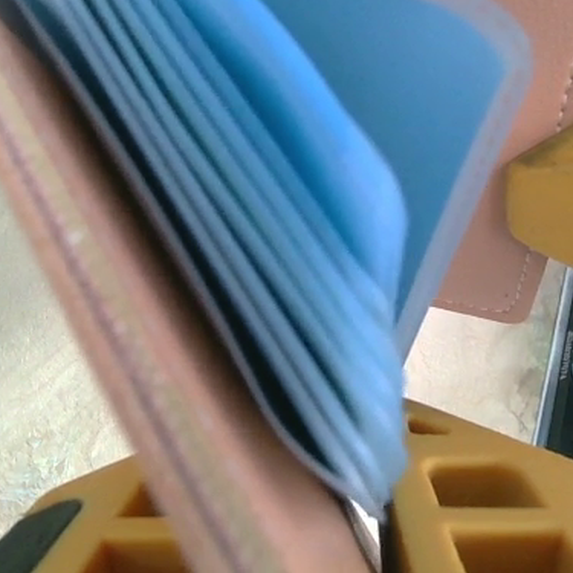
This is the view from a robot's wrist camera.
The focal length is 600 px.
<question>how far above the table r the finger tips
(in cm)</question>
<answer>19.7</answer>
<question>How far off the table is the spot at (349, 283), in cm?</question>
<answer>24.1</answer>
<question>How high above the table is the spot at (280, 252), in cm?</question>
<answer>24.1</answer>
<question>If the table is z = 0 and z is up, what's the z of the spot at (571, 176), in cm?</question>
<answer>23.9</answer>
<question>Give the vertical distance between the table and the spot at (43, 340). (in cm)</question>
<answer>0.0</answer>
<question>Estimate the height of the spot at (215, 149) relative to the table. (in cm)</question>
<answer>24.4</answer>
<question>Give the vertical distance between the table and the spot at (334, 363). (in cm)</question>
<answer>23.7</answer>
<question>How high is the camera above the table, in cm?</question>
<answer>28.2</answer>
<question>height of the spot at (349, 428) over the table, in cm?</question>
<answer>23.4</answer>
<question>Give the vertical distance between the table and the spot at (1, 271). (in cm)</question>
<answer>0.0</answer>
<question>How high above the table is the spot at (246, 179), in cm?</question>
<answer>24.3</answer>
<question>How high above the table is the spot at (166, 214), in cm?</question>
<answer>23.7</answer>
